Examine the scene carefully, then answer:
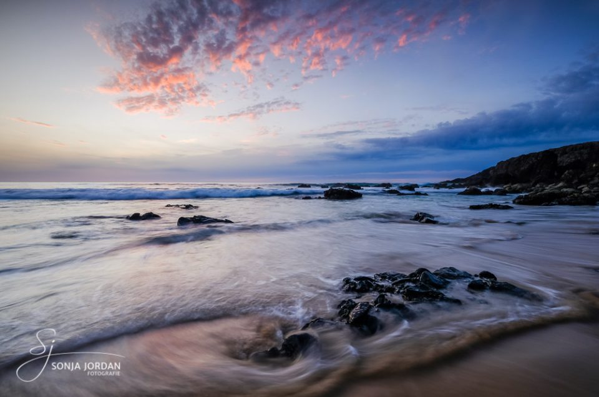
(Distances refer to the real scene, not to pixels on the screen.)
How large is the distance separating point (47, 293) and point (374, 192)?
3164cm

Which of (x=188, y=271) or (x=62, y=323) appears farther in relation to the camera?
(x=188, y=271)

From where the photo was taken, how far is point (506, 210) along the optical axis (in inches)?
473

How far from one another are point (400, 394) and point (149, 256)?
469 cm

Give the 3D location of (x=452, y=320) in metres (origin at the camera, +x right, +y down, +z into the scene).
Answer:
(1.34, 1.07, 2.22)

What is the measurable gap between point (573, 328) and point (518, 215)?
35.2 ft

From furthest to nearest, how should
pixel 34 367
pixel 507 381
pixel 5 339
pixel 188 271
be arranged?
pixel 188 271 → pixel 5 339 → pixel 34 367 → pixel 507 381

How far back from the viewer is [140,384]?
62.9 inches

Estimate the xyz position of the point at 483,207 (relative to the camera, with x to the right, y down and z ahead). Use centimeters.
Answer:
(967, 48, 1335)

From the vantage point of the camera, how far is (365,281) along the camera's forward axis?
3.14 metres

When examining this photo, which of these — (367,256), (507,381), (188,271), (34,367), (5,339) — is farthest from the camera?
(367,256)

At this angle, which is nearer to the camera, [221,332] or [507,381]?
[507,381]

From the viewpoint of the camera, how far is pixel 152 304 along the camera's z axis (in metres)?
2.72

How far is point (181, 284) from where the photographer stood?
3320 mm

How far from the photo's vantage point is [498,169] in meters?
36.8

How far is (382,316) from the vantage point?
230cm

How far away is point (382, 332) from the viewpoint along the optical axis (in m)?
2.09

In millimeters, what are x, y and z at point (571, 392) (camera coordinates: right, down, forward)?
(1478, 1054, 1380)

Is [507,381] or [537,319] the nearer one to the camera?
[507,381]

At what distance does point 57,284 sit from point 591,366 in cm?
528

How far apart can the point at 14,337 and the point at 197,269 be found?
2006mm

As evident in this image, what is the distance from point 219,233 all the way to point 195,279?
3796 mm

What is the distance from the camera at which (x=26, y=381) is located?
5.40ft
